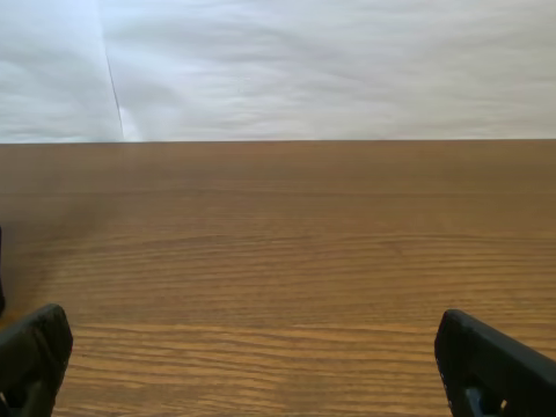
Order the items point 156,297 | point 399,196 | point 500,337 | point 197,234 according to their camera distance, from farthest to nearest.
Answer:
point 399,196 → point 197,234 → point 156,297 → point 500,337

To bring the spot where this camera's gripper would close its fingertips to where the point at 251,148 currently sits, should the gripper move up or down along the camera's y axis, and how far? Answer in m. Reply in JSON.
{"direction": "up", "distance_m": 0.128}

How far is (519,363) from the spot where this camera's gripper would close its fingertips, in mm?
58

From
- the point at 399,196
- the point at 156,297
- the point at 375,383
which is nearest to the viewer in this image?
the point at 375,383

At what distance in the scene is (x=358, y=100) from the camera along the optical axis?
2.004 feet

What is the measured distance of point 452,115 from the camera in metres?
0.631

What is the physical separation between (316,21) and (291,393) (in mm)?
486

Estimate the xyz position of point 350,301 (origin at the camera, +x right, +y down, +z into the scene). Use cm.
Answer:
(6.4, 8.3, 34.0)

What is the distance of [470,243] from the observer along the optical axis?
0.415 meters

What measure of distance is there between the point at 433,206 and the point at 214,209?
26.8 centimetres

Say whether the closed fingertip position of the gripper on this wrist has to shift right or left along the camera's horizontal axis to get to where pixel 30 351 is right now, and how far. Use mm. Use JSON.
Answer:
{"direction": "left", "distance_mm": 47}

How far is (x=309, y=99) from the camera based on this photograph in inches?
23.87

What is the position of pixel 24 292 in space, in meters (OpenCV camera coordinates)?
(-0.236, 0.078, 0.336)

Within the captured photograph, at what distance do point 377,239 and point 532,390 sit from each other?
14.00 inches

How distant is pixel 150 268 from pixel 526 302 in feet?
1.136

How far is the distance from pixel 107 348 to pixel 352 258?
241 millimetres

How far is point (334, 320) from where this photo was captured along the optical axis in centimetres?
32.1

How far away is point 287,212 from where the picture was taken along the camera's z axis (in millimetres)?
462

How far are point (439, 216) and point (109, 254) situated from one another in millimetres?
376

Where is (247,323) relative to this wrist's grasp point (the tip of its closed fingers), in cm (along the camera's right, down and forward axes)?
(-1.9, 6.5, 21.6)

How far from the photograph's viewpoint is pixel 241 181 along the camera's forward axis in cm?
52.4

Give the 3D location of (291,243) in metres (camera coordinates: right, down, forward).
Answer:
(0.014, 0.038, 0.409)

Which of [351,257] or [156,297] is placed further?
[351,257]

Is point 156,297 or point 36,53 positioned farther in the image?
point 36,53

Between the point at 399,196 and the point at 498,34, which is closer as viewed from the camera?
the point at 399,196

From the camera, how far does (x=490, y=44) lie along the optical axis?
22.53 inches

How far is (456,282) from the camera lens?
0.364 metres
